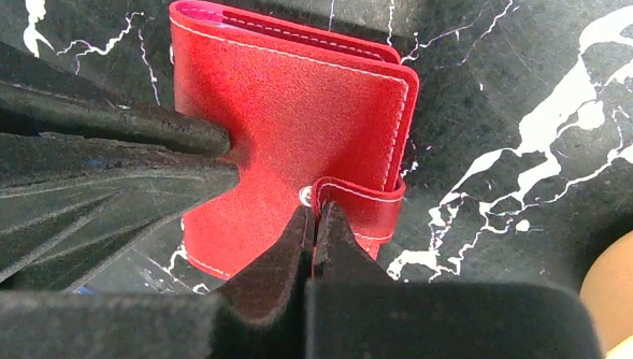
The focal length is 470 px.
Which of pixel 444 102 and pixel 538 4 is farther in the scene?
pixel 444 102

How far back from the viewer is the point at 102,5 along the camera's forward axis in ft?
0.537

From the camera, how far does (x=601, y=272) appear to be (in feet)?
0.433

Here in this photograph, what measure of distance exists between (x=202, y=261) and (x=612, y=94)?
0.153 metres

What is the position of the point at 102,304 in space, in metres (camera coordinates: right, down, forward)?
(-0.015, 0.009, 0.034)

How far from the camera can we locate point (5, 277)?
0.116 metres

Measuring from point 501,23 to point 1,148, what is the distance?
0.396 ft

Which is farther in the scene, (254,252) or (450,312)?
(254,252)

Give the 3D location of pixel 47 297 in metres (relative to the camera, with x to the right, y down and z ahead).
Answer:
(-0.019, 0.008, 0.035)

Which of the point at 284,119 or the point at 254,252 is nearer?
the point at 284,119

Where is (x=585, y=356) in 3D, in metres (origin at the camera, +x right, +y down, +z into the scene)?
(0.018, 0.012, 0.030)

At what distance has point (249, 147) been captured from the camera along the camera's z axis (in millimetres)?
154

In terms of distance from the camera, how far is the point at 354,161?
5.65 inches

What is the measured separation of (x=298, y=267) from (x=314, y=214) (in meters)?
0.044

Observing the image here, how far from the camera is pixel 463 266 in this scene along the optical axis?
0.552 ft

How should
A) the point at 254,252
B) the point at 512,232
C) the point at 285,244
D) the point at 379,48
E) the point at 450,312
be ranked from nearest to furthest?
the point at 450,312, the point at 285,244, the point at 379,48, the point at 512,232, the point at 254,252

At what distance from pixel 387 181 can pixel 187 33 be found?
75 millimetres

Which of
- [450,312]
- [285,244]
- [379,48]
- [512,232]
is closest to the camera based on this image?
[450,312]

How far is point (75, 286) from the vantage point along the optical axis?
0.137 meters

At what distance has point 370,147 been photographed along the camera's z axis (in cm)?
13.9

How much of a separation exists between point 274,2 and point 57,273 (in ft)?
0.328

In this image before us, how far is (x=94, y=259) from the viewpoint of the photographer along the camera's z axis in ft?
0.455
